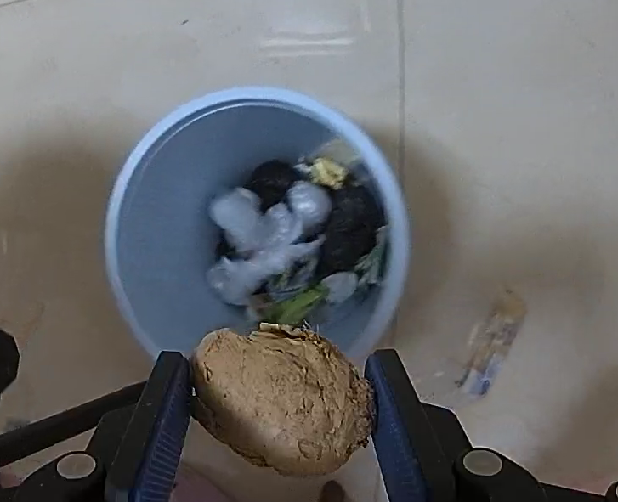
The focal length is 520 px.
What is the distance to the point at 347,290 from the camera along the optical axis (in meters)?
0.55

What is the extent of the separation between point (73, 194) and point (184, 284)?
0.30 metres

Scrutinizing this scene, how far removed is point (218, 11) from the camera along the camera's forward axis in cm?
64.1

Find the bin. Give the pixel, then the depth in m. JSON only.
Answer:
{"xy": [149, 216], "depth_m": 0.442}

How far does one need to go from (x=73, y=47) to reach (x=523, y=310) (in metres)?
0.72

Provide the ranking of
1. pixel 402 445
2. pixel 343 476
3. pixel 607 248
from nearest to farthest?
pixel 402 445 < pixel 607 248 < pixel 343 476

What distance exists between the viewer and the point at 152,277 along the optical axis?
1.480ft

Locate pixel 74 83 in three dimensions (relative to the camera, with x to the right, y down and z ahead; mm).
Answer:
(-342, -244, 685)

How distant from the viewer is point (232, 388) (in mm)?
105

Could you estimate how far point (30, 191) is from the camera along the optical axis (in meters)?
0.70

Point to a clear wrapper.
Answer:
(494, 342)

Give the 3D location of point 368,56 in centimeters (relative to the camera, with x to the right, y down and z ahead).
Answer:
(7.5, -23.7, 60.9)

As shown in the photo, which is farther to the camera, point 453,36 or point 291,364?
point 453,36

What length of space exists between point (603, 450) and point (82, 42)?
92.3 cm

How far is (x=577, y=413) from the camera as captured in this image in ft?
1.89

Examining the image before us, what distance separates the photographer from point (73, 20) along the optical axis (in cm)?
68.3

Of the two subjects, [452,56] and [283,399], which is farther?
[452,56]

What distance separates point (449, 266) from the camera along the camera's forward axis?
60.1cm

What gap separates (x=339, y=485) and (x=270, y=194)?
1.243 ft
